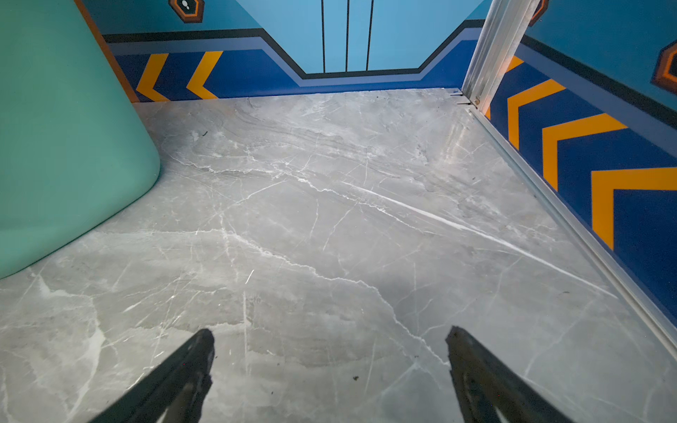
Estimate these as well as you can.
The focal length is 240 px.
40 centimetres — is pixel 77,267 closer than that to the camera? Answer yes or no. yes
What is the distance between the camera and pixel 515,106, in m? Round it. It's about 0.37 metres away.
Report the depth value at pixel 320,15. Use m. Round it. The depth is 0.34 metres.
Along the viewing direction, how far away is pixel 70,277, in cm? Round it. Roughly 19 centimetres.
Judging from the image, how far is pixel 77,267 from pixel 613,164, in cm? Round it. Roughly 52 centimetres.
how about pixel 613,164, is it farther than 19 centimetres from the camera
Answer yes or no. yes
